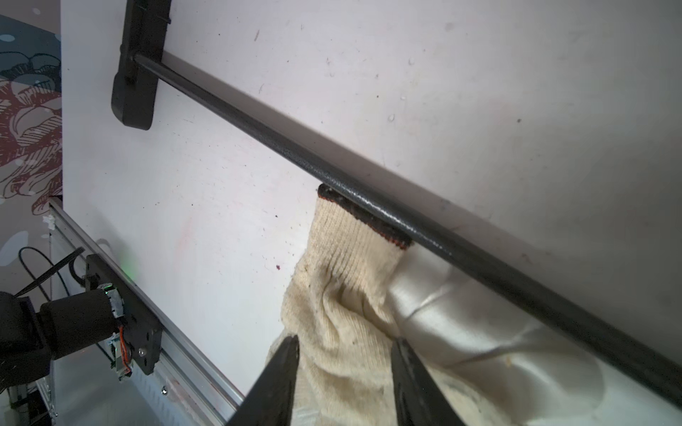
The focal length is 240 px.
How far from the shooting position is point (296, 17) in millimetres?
158

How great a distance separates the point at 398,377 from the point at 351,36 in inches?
6.26

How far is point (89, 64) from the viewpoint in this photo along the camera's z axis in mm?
328

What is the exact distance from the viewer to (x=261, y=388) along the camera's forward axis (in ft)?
0.225

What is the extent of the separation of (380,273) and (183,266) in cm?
22.7

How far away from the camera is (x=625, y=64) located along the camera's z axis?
3.59 inches

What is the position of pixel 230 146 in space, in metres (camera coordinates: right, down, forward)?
(-0.094, -0.050, 0.201)

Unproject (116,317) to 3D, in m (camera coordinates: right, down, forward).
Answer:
(-0.292, 0.129, 0.309)

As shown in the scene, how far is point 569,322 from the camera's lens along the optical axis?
0.310 feet

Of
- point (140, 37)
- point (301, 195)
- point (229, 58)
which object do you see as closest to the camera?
point (301, 195)

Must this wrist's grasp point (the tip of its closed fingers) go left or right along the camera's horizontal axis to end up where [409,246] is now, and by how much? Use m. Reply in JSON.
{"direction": "right", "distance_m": 0.035}

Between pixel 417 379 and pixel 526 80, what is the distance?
0.121 m

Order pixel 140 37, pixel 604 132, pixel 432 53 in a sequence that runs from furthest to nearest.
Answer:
pixel 140 37 → pixel 432 53 → pixel 604 132

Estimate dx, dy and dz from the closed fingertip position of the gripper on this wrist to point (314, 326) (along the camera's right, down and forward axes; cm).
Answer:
(-1.8, 1.8, 5.6)

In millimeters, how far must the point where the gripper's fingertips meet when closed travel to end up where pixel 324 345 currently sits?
57

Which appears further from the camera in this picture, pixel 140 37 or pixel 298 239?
pixel 140 37

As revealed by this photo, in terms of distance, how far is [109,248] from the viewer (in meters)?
0.348

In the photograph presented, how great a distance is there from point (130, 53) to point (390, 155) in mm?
268

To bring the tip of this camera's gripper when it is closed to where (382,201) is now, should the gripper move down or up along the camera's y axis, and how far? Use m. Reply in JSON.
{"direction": "up", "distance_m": 0.055}

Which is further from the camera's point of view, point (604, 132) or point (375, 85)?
point (375, 85)

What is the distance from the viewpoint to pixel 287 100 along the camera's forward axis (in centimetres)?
16.7

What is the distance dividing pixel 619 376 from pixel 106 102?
1.686 feet

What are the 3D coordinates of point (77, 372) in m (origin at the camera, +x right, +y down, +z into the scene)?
(-0.509, 0.289, 0.459)

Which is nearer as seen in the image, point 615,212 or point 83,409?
point 615,212

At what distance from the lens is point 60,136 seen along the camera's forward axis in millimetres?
447

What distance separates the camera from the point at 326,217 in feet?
0.518

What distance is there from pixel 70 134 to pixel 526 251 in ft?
1.987
